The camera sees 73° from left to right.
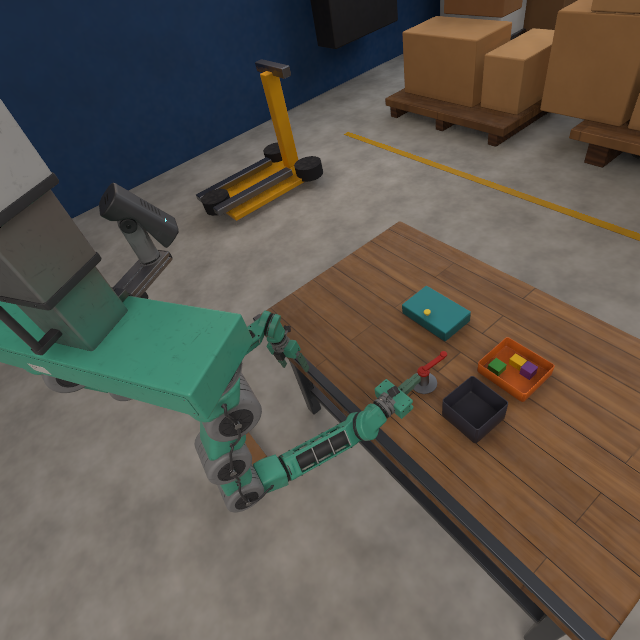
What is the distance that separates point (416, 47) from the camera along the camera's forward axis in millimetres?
4247

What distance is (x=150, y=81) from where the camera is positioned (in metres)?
4.388

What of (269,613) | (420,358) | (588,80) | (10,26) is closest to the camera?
(420,358)

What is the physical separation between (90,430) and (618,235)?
3.667 m

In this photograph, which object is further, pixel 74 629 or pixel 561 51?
pixel 561 51

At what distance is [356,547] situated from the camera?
1.909 meters

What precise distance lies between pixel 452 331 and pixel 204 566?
1.548 meters

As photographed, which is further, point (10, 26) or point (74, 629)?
point (10, 26)

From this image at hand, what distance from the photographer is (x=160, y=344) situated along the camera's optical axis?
761 millimetres

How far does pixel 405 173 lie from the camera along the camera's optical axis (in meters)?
3.949

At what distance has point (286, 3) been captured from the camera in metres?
4.820

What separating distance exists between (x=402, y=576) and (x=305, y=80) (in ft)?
18.095

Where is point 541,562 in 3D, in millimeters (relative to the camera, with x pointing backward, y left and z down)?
(-1074, -556, 608)

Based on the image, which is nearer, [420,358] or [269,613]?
[420,358]

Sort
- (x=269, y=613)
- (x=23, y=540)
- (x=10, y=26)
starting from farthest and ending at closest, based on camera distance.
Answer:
(x=10, y=26) → (x=23, y=540) → (x=269, y=613)

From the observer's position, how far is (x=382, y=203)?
3690mm

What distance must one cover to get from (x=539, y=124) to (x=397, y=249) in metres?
3.131

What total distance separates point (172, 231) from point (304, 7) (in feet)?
17.494

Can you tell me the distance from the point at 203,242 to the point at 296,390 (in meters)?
1.899

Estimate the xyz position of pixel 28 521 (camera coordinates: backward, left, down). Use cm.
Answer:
(-229.1, 156.0, 107.9)

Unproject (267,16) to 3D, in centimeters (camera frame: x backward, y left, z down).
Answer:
(-476.6, 58.4, -337.9)

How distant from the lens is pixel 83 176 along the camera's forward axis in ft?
14.600

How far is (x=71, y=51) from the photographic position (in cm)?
388.7
